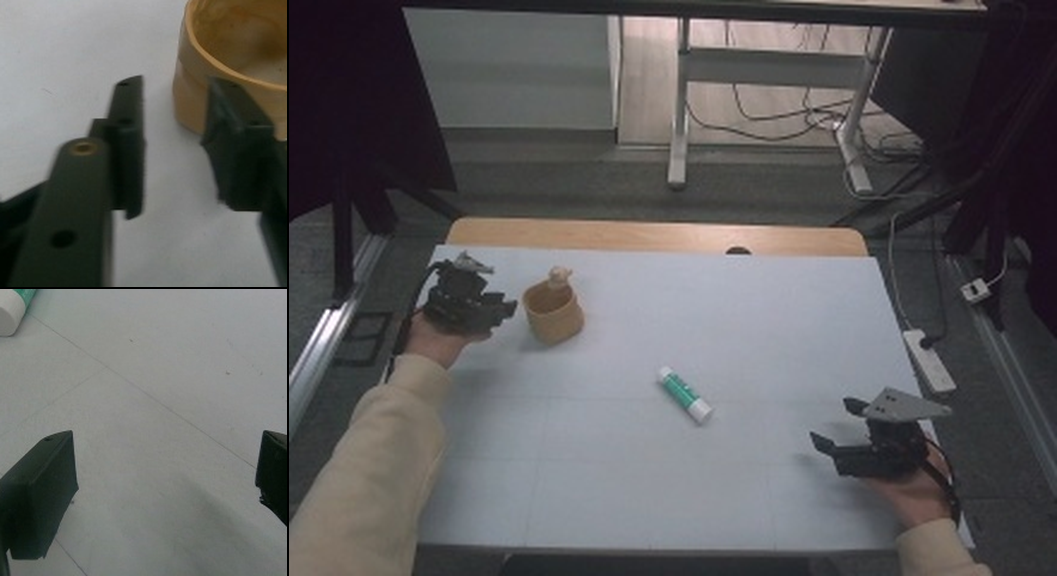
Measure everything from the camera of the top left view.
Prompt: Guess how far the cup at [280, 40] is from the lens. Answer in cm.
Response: About 17.5 centimeters.

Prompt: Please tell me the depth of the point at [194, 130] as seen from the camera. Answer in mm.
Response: About 170 millimeters.

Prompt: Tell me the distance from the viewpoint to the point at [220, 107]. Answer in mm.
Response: About 95 millimeters.

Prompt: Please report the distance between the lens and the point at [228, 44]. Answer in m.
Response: About 0.183 meters.

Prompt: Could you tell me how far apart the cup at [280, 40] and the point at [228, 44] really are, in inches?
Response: About 1.2 inches.

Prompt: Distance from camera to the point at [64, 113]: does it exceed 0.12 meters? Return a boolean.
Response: True

